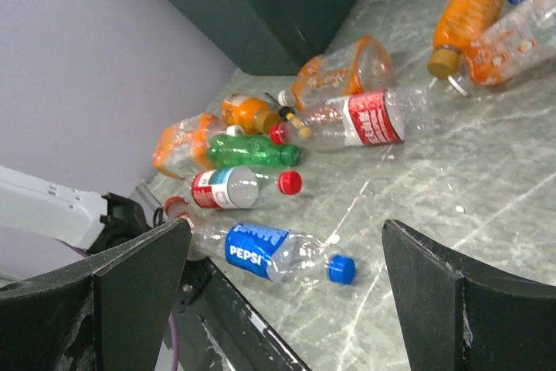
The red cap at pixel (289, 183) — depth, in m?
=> Estimated at 0.439 metres.
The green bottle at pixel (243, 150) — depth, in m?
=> Estimated at 0.521 metres.
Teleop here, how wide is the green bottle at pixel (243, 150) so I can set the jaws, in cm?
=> I'd put it at 4.4 centimetres.
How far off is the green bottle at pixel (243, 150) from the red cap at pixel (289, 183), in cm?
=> That's roughly 12.1 centimetres.
